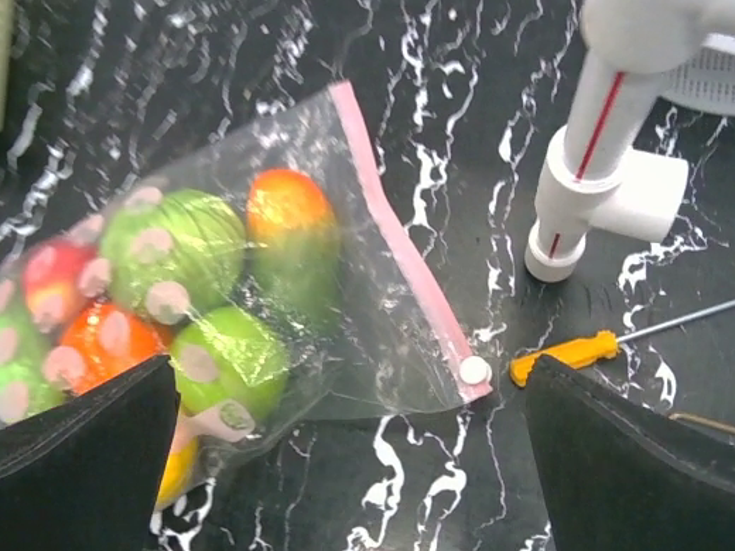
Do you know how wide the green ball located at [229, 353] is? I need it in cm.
Probably around 7.3 cm.

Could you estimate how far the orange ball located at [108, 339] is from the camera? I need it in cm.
The depth is 36.1 cm.

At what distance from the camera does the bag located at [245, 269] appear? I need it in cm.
The depth is 39.3 cm.

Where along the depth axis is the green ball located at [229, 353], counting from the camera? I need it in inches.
The green ball located at [229, 353] sits about 14.4 in away.

